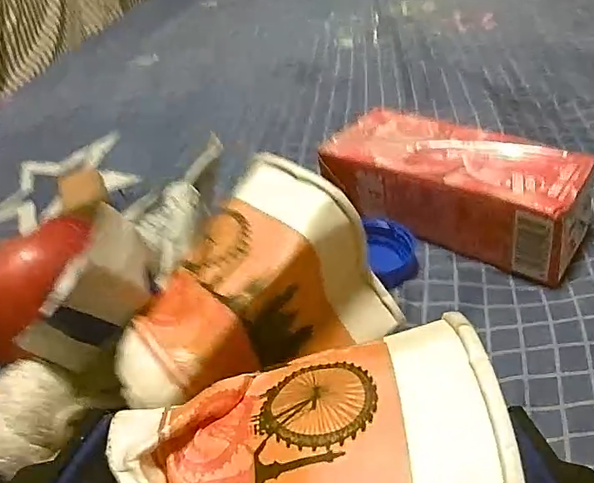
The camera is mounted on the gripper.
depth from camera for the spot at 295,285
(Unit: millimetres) 131 millimetres
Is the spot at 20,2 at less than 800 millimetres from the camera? nope
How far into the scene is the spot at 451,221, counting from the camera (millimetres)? 192 millimetres
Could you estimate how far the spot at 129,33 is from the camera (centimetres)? 73.3 centimetres
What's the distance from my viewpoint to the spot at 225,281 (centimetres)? 13.0 centimetres
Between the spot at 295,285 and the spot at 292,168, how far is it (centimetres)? 3.5 centimetres
